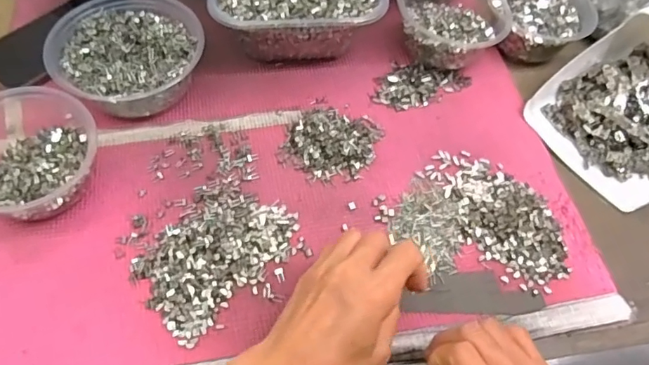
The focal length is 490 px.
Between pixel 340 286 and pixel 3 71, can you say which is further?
pixel 3 71

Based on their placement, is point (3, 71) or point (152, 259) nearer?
point (152, 259)

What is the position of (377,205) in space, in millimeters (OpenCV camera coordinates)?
(47, 19, 439)

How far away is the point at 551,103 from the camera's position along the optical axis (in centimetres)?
50.3

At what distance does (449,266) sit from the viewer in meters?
0.417

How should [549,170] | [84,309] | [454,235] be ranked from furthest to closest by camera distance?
1. [549,170]
2. [454,235]
3. [84,309]

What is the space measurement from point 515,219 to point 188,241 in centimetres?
27.7

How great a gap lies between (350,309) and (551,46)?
1.247 ft

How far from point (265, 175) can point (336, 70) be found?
0.485 ft

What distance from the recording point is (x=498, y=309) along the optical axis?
0.403 m

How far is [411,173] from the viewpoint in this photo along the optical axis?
18.09 inches

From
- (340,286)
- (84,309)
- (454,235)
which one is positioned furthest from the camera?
(454,235)

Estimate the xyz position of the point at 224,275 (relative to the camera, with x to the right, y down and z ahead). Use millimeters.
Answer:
(-79, 73, 398)

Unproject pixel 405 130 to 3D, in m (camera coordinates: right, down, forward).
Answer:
(0.080, -0.051, 0.483)

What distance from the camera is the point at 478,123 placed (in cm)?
49.6

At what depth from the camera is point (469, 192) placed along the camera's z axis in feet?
1.466

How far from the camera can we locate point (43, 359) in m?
0.361

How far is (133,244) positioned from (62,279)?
57 millimetres

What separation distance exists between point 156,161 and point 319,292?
0.721 ft

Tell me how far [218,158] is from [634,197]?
0.391m

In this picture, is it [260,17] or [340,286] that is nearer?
[340,286]

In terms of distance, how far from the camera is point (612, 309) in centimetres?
40.4

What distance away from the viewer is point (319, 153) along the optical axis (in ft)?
1.494
